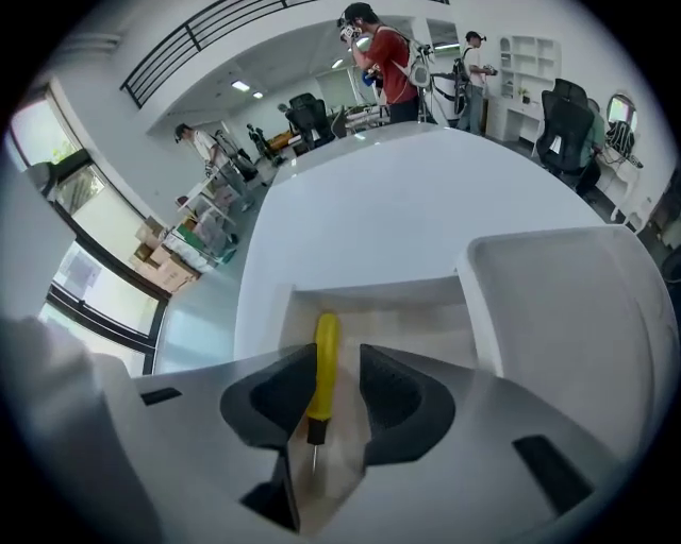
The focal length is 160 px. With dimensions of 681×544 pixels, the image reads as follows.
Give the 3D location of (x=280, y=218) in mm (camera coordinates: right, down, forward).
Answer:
(-131, -111, 330)

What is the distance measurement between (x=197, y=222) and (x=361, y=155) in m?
2.44

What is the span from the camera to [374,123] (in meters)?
1.81

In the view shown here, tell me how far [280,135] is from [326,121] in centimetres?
558.1

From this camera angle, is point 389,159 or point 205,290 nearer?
point 389,159

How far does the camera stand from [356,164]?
1.211 ft

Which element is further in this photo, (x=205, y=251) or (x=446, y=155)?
(x=205, y=251)

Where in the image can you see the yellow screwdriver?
(324,357)

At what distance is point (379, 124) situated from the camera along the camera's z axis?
6.018 feet

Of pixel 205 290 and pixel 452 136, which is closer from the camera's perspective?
pixel 452 136

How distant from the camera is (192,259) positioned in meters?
1.64

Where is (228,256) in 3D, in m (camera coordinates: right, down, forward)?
(-1.282, -0.143, 1.620)

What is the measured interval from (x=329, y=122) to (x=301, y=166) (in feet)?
6.52

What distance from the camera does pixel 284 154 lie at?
4529 mm

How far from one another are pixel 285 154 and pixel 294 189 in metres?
5.63

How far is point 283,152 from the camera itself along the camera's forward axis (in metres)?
4.79

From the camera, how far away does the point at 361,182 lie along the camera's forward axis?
1.018 ft

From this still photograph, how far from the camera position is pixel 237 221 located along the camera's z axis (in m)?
2.18
